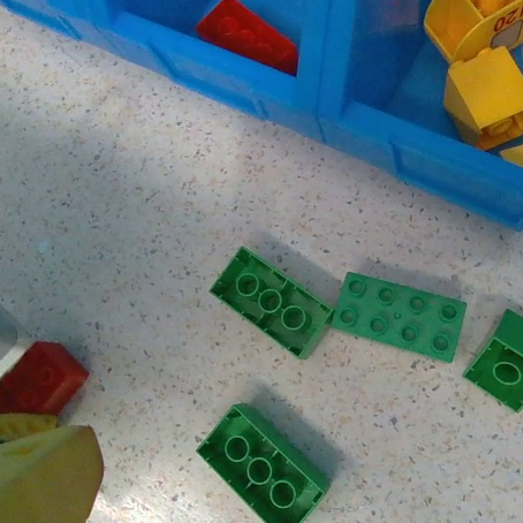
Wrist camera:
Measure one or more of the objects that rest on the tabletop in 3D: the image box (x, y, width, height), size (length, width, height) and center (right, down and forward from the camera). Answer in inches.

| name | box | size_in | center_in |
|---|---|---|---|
| green toy brick | [210, 248, 123, 111] | [2.6, 1.3, 0.9] | [0.3, 0.9, 9.9] |

